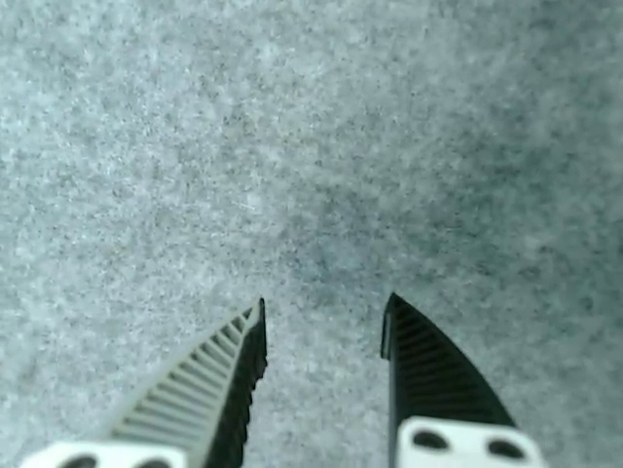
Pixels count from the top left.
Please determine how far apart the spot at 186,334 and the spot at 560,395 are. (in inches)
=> Just about 4.4 in.
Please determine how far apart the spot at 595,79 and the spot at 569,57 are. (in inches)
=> Just about 0.3 in.
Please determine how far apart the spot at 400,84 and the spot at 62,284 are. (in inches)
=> Just about 4.8 in.
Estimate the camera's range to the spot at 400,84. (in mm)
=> 120 mm, roughly.
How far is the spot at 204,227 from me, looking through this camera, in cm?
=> Depth: 13.5 cm.
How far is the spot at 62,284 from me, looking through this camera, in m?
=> Maybe 0.145 m.
